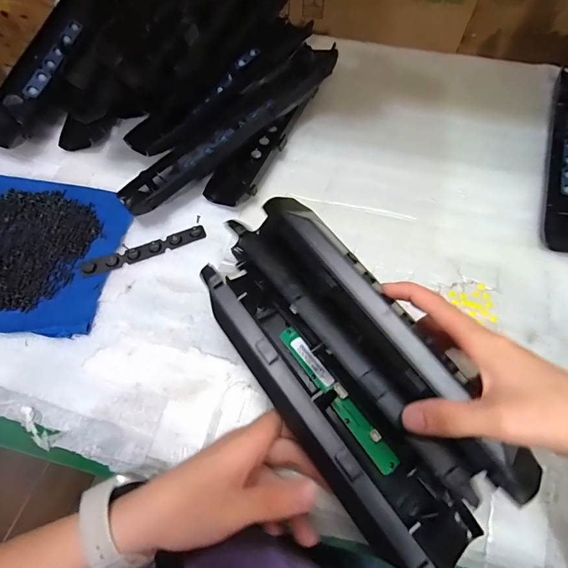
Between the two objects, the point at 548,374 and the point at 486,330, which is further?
the point at 486,330

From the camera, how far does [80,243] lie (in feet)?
1.242

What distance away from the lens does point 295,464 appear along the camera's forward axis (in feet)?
0.924

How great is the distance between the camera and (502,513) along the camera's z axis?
0.290 metres

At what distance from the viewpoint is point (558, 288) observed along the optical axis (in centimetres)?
36.3

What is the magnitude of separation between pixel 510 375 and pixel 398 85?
428mm

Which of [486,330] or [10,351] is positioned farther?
[10,351]

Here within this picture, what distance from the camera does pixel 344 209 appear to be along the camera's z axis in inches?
15.84

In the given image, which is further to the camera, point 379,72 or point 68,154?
point 379,72

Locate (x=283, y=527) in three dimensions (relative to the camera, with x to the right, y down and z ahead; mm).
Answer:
(-1, 181, 279)

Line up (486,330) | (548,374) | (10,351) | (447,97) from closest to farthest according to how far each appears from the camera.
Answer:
(548,374) → (486,330) → (10,351) → (447,97)

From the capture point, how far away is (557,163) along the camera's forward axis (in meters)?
0.417

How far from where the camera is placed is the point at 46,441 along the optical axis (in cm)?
31.5

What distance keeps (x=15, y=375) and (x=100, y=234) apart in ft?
0.497

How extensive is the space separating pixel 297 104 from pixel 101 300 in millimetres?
291

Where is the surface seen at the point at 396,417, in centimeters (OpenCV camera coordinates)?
(7.5, 9.0, 25.3)

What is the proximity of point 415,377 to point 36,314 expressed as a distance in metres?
0.340

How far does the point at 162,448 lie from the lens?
1.009ft

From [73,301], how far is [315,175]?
288mm

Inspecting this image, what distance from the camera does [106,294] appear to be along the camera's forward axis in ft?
1.201

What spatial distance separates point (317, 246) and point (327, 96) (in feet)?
1.058

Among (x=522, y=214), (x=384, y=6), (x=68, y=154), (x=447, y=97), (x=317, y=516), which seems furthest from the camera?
(x=384, y=6)

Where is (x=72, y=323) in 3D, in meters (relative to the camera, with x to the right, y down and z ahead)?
(-0.198, 0.037, 0.349)
